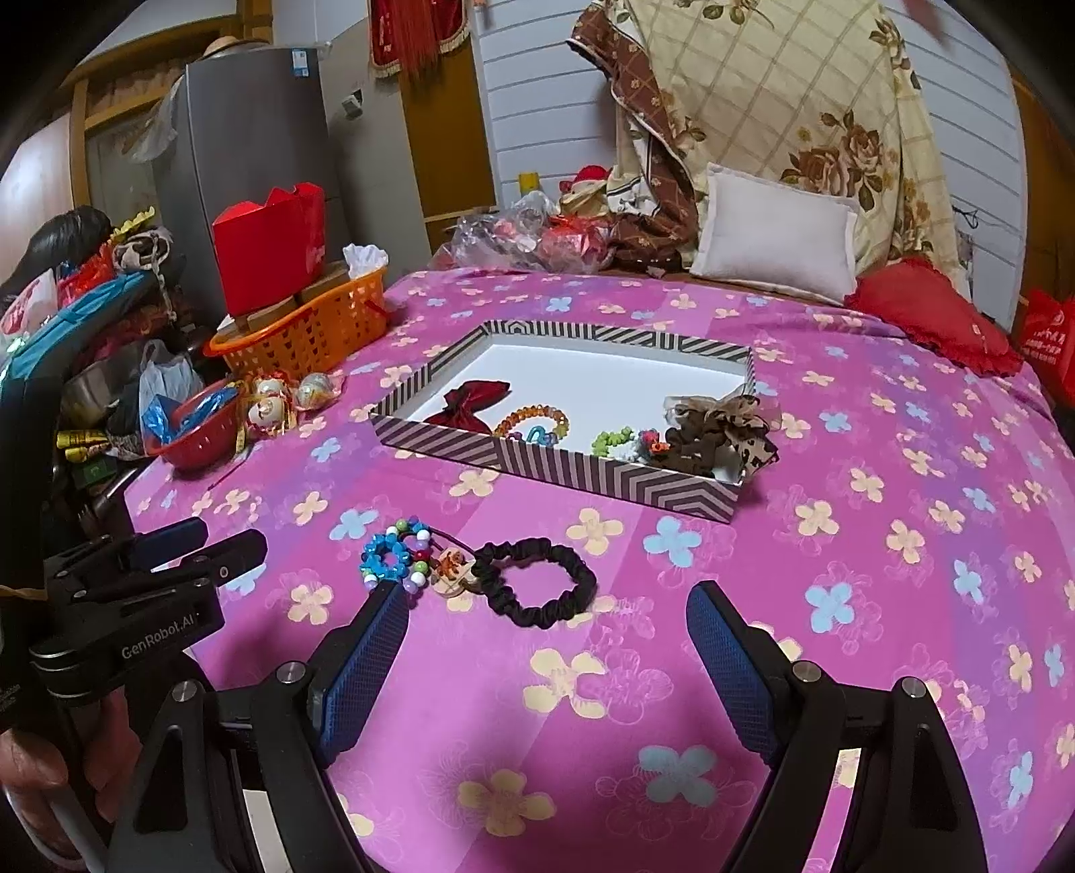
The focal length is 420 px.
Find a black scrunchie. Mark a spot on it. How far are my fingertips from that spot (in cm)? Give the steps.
Where the fingertips would meet: pixel (544, 591), depth ≈ 12.9 cm
Black scrunchie: pixel (498, 592), depth ≈ 23.5 cm
Ahead = object depth − fingertip depth = 23.5 − 12.9 = 10.6 cm
Right of the fingertips ≈ -2.6 cm
Down from the fingertips ≈ 3.1 cm
Distance = √(ahead² + right² + down²) = √(10.6² + (-2.6)² + 3.1²) = 11.3 cm
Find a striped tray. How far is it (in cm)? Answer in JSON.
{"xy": [666, 489], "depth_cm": 26.7}
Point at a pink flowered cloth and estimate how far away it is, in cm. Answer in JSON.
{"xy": [557, 732], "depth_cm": 17.9}
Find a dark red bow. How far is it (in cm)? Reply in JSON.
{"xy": [476, 395], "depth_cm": 40.4}
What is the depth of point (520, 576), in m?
0.256
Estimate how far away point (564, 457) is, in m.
0.289
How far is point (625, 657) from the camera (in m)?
0.206
